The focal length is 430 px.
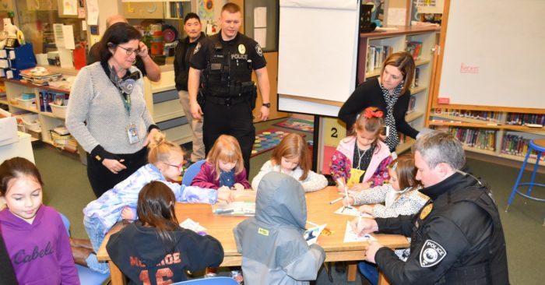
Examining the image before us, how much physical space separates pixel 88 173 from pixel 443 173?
210cm

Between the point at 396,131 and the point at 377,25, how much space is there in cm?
248

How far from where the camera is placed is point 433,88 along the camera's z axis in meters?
4.36

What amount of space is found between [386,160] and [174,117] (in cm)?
320

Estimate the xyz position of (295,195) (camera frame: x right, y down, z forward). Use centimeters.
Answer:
(10, 24, 194)

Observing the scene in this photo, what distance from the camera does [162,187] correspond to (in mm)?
1987

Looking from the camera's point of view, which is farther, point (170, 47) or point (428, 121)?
point (170, 47)

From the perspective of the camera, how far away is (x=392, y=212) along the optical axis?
243 centimetres

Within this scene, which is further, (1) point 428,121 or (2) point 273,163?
(1) point 428,121

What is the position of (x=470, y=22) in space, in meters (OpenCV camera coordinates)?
(1.91, -1.15, 4.12)

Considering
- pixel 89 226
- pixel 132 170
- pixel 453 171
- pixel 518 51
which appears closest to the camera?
pixel 453 171

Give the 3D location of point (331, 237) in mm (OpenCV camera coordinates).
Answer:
(310, 498, 2256)

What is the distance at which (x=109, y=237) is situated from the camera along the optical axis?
219cm

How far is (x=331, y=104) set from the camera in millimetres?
4172

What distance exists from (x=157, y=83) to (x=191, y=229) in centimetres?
329

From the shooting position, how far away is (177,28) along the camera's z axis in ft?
19.4

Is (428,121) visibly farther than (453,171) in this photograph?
Yes

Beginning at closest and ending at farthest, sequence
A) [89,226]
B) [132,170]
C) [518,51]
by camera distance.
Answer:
[89,226] → [132,170] → [518,51]

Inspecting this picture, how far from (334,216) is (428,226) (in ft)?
2.35

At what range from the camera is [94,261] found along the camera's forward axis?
240 centimetres

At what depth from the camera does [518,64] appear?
13.6 ft

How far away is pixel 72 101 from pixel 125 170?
53 cm

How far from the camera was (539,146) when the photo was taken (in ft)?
13.2
